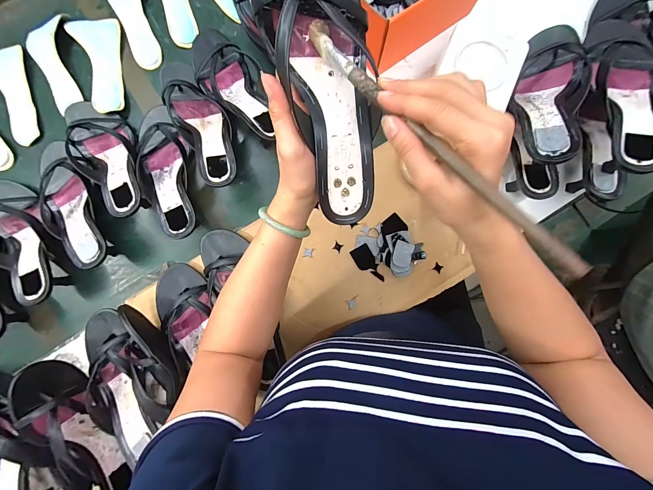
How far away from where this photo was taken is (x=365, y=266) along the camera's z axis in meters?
0.46

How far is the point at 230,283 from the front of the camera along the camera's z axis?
1.076 feet

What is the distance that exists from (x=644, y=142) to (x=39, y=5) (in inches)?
38.91

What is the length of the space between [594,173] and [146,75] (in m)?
0.73

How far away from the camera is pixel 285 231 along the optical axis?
0.984 feet

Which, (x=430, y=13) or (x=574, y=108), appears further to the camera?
(x=430, y=13)

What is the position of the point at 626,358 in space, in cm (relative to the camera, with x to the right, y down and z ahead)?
(57.0, 21.5, 55.5)

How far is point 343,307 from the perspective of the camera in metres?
0.46

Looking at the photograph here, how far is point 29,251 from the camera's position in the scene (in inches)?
18.54

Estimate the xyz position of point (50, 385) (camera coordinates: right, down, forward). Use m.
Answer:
(-0.374, 0.190, 0.396)

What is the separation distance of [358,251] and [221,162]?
25.2cm

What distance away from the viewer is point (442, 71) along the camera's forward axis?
37.5 centimetres

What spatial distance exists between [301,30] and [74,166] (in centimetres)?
42.4

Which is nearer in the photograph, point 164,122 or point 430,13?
point 430,13

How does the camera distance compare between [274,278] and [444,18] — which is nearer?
[274,278]

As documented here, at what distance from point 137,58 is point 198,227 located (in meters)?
0.32

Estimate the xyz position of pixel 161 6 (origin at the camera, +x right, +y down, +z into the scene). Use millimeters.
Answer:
(-296, -427, 524)

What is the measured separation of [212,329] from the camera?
326 mm

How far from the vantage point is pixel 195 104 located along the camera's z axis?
505 millimetres

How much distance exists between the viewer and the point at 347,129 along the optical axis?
273mm

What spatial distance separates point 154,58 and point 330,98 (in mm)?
445

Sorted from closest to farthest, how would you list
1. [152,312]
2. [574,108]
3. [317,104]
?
[317,104], [574,108], [152,312]

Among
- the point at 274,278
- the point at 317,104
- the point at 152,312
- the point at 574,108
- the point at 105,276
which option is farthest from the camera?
the point at 105,276
